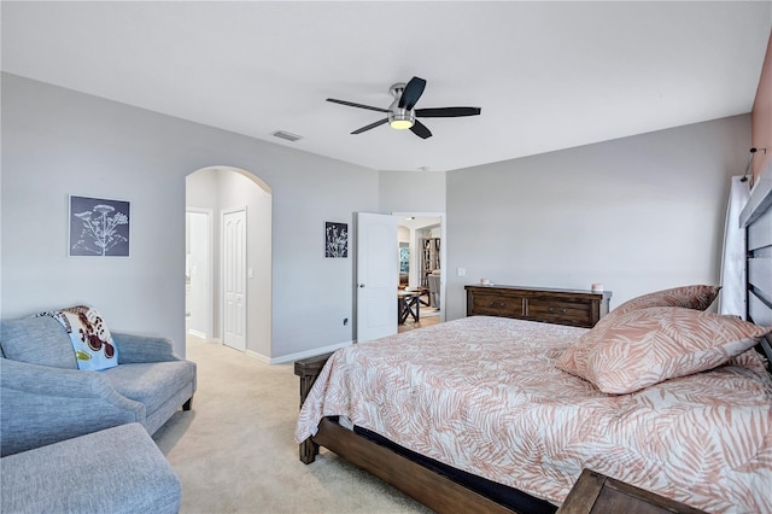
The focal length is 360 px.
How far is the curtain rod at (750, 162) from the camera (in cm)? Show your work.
Opposite edges: (761, 147), (740, 181)
Physical size ≈ 35.7 cm
Apparent size = √((761 - 740)² + (181 - 147)²) = 40 px
Distance = focal length · physical size / apparent size = 360 · 35.7 / 40 = 321.3 cm
